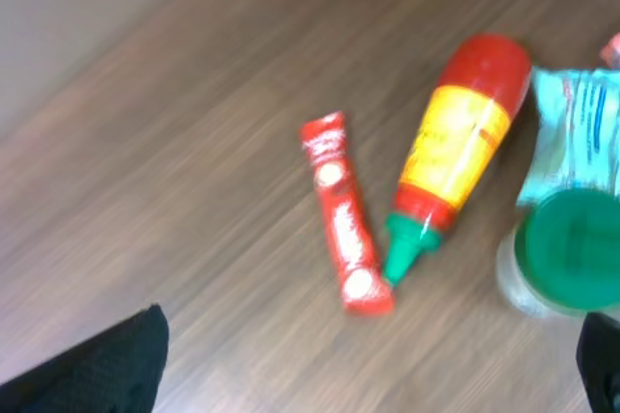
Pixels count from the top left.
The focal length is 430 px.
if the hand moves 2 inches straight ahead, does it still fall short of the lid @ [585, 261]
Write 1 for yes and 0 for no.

1

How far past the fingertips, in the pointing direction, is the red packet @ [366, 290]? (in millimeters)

162

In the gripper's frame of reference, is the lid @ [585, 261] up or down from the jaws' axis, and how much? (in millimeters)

48 down

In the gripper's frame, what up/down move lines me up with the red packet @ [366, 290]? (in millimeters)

122 down

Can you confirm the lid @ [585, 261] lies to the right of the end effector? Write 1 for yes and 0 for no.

1

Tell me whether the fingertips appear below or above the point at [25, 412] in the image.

above

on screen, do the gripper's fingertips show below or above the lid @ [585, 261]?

below

